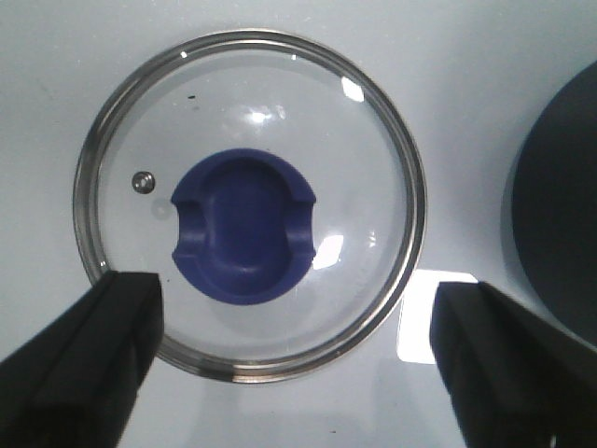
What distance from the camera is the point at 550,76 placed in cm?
23.4

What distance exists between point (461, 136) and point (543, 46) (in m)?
0.06

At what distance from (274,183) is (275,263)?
0.03 meters

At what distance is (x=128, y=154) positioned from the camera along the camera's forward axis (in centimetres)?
23.1

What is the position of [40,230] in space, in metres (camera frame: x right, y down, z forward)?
(-0.130, 0.013, 0.232)

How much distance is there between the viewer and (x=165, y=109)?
22.9 centimetres

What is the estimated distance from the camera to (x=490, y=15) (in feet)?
0.76

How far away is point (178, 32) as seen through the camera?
0.23 metres

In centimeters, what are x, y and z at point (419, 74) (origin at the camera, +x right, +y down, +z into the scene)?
(6.1, -6.5, 23.2)

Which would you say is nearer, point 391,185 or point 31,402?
point 31,402

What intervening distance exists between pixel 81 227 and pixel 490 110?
0.698ft

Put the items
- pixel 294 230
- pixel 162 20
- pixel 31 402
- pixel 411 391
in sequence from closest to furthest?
1. pixel 31 402
2. pixel 294 230
3. pixel 162 20
4. pixel 411 391

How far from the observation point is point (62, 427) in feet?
0.22

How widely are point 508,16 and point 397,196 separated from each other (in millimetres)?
105

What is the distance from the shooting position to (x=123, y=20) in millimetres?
225

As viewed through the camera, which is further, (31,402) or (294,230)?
(294,230)

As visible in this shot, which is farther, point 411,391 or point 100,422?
point 411,391

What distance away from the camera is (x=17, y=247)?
233 mm

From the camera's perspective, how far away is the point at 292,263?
18.1 cm

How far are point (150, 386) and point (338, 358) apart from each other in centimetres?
9.9

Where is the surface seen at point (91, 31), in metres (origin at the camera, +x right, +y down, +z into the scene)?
(-0.101, -0.084, 0.225)

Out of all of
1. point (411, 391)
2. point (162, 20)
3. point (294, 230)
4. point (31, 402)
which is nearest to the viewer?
point (31, 402)

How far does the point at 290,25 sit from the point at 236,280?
128mm
